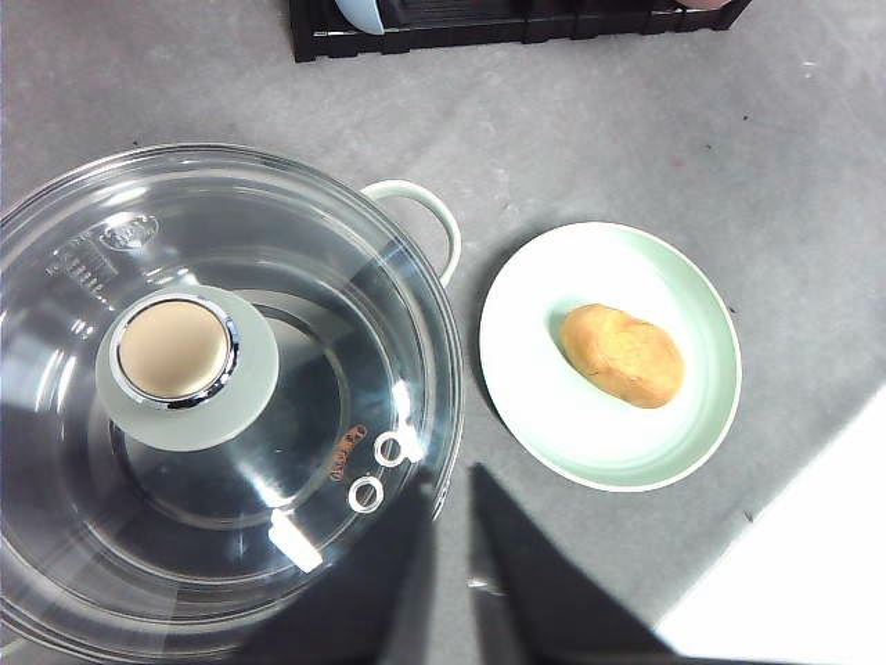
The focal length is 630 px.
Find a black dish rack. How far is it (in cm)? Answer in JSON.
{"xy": [417, 24], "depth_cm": 51.2}
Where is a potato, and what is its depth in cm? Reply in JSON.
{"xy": [619, 352], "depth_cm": 43.3}
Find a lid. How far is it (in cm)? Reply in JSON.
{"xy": [231, 363], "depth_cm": 24.4}
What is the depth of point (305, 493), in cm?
38.2
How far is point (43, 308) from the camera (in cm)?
31.4
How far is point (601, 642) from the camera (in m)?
0.07
